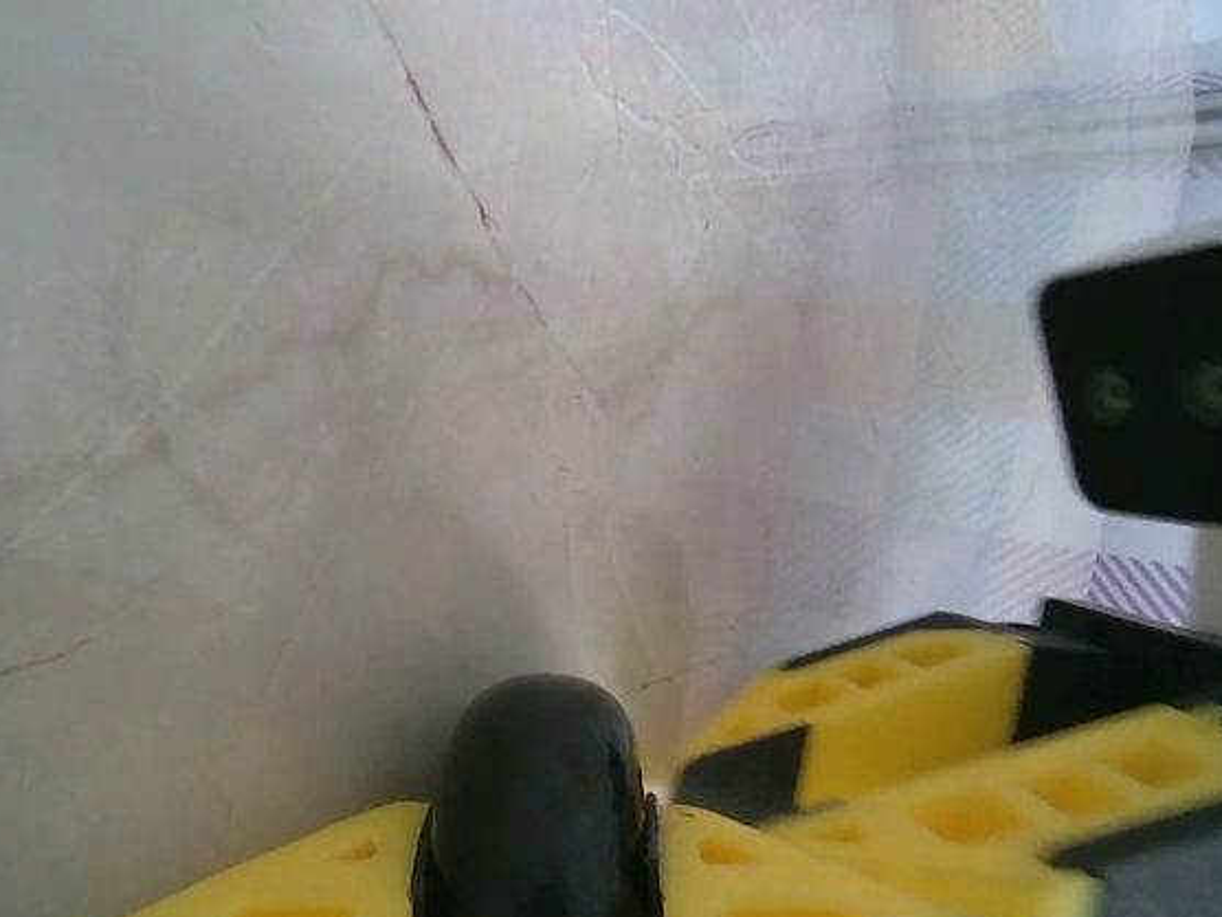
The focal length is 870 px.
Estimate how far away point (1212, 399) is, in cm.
12.5
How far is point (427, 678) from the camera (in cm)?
10.0
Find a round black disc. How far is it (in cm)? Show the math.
Pixel: (541, 770)
Endpoints: (416, 865), (656, 865)
Span in pixels = 656 - 416 = 240 px
Actual span ≈ 2.2 cm
Depth = focal length · actual span / span in pixels = 870 · 2.2 / 240 = 8.0 cm
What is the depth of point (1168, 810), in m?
0.091
